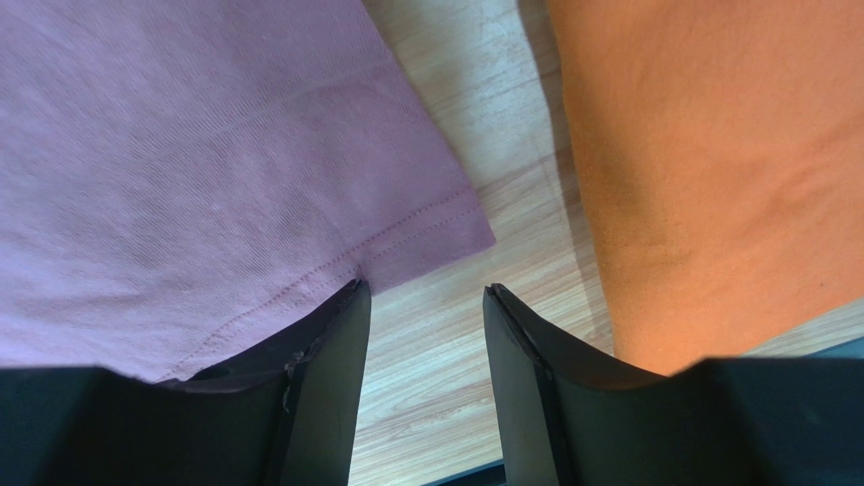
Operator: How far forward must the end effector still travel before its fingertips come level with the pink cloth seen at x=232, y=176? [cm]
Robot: approximately 1.0 cm
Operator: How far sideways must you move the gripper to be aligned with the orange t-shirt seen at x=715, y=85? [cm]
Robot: right: 6.3 cm
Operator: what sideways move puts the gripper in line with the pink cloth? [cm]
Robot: left: 5.4 cm
